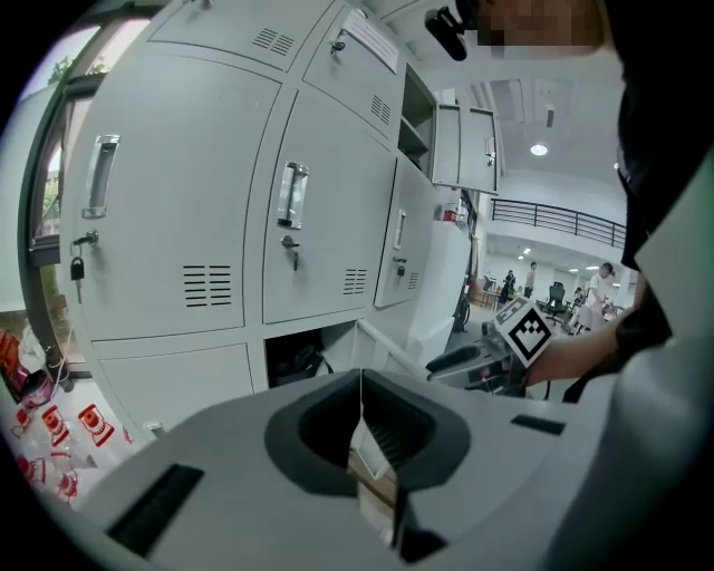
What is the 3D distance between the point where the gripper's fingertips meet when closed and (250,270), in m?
0.229

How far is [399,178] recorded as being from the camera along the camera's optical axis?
0.413 m

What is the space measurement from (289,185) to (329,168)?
0.299ft

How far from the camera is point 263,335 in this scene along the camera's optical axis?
0.274 meters

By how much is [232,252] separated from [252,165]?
0.134 m

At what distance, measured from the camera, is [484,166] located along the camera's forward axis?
1.575 ft

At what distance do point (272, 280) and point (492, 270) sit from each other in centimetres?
529.0

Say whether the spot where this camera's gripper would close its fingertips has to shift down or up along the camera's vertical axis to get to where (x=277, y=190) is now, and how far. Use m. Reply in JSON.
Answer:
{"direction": "up", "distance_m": 0.204}

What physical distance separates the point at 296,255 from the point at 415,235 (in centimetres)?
42.8

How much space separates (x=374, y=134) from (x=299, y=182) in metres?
0.245

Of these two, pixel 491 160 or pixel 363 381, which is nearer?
pixel 363 381

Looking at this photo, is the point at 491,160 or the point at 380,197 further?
the point at 491,160

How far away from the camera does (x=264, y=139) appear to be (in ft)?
0.630

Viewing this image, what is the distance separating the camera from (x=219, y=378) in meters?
0.224

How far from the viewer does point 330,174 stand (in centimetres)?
28.6

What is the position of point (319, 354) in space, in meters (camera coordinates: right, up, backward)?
(-0.115, -0.211, -0.488)

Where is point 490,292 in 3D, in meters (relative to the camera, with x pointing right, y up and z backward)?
(3.155, -0.180, -3.399)

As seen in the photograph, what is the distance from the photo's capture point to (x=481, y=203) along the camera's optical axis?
4.134 m

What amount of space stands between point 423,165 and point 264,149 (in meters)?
0.664

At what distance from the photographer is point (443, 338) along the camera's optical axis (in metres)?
0.915

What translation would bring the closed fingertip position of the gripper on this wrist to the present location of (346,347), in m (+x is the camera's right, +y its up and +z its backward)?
(-0.038, -0.120, -0.343)

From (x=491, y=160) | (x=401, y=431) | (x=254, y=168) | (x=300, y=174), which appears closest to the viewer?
(x=401, y=431)

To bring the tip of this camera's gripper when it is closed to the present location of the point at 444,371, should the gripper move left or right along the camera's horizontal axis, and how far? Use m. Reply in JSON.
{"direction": "right", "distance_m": 0.122}

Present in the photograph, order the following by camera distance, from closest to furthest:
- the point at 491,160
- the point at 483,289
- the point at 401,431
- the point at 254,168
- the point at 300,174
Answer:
the point at 401,431 < the point at 254,168 < the point at 300,174 < the point at 491,160 < the point at 483,289

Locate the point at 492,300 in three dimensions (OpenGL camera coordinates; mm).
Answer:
(3185, -363, -3348)

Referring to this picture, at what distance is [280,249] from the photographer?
0.262m

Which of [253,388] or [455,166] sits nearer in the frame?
[253,388]
